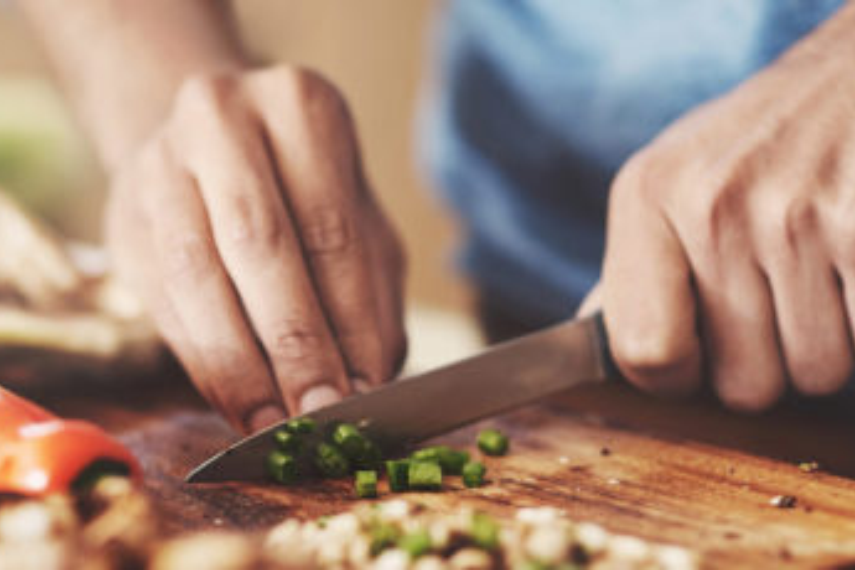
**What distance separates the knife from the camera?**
The depth is 53.0 cm.

